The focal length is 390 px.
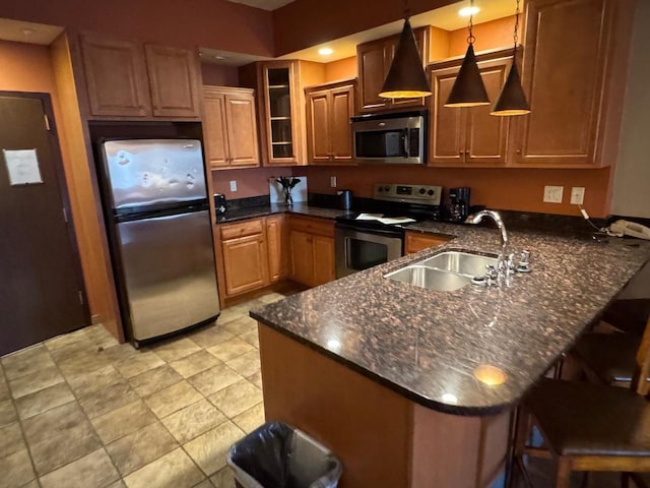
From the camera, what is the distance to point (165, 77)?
125 inches

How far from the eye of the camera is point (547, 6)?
241 centimetres

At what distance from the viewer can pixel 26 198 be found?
314 cm

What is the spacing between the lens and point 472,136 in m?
2.92

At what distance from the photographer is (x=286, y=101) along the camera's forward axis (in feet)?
13.5

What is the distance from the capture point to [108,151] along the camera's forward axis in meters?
2.83

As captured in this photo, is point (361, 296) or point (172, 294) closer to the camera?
point (361, 296)

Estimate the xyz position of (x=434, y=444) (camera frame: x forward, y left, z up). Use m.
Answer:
(1.21, -0.34, -0.62)

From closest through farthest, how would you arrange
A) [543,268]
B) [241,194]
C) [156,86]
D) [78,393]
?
[543,268] → [78,393] → [156,86] → [241,194]

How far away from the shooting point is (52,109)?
3188 millimetres

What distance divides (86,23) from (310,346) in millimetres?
2916

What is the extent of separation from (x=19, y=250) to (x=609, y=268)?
13.4ft

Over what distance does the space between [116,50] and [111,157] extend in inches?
31.8

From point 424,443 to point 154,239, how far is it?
2638 mm

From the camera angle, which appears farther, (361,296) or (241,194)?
(241,194)

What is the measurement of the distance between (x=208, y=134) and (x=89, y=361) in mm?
2170

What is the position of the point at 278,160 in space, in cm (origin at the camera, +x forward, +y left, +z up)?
(423, 50, 90)

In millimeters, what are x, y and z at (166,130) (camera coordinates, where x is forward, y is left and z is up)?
(3604, 1455, 1036)

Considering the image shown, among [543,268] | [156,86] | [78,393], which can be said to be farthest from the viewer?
[156,86]

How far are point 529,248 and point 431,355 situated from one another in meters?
1.53

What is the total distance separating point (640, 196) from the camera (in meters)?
2.59

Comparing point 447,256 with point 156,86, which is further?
point 156,86

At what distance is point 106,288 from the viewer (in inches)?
128
